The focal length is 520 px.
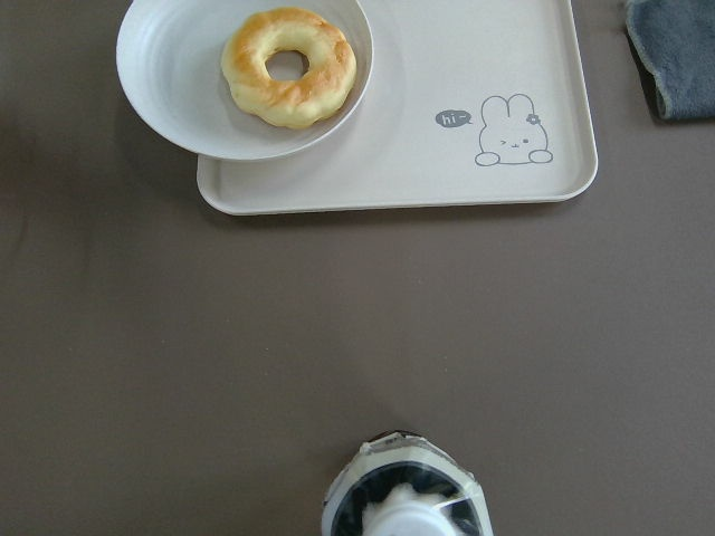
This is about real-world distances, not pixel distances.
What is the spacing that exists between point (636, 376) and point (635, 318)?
4.1 cm

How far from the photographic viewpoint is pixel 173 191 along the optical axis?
0.41 metres

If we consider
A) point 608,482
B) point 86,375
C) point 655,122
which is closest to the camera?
point 608,482

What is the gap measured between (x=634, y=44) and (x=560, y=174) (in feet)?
0.46

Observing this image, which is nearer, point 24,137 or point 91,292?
point 91,292

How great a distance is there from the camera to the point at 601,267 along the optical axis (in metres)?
0.38

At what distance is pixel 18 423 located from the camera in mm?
369

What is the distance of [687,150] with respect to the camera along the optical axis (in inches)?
15.74

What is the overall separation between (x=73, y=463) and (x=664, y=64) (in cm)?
53.7

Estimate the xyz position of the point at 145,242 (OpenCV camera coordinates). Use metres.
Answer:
(-0.166, -0.018, 0.402)

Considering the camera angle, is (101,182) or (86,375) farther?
(101,182)

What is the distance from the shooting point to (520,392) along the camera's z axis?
357mm

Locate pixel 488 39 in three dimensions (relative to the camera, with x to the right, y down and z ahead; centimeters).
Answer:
(10.9, -19.1, 43.5)

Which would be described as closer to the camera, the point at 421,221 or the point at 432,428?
the point at 432,428

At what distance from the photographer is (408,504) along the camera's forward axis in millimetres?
171

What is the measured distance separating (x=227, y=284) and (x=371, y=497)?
24.2 centimetres

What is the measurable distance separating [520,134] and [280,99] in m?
0.19

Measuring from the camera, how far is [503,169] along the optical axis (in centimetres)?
40.1

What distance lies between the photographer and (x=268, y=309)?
38.3 centimetres

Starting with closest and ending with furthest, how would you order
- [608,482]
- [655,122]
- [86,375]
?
[608,482] < [86,375] < [655,122]

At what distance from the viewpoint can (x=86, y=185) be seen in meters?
0.42

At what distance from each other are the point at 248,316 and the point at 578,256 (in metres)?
0.25

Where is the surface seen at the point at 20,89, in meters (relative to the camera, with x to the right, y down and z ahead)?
(-0.294, -0.154, 0.448)
